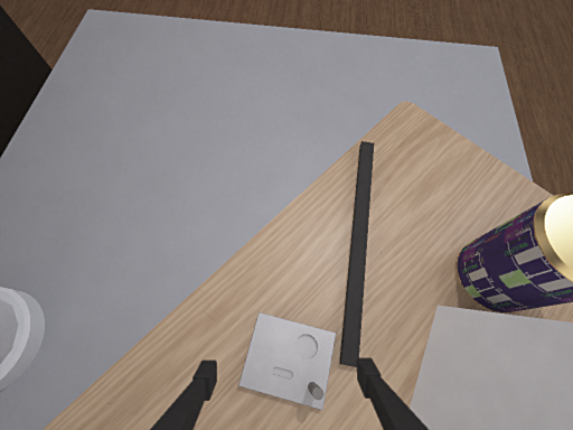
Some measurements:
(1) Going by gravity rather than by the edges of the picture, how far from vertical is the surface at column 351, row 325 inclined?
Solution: 90 degrees
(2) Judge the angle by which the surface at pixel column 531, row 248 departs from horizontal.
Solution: 90 degrees
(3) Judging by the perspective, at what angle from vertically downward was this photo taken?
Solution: 24 degrees
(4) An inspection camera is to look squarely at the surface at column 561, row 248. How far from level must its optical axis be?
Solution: 89 degrees
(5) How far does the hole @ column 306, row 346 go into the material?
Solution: 4 mm
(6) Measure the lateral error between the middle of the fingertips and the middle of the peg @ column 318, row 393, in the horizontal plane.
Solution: 31 mm
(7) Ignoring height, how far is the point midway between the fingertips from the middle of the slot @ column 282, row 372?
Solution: 9 mm
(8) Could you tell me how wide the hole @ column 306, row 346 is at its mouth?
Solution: 20 mm
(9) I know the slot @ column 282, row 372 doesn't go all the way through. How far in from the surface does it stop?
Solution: 3 mm
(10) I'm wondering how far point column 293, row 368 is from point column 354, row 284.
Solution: 93 mm
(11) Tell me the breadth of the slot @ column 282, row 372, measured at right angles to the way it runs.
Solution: 6 mm
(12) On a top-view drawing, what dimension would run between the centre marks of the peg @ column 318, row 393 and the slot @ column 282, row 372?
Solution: 27 mm
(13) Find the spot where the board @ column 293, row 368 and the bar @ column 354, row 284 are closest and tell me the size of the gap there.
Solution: 7 mm
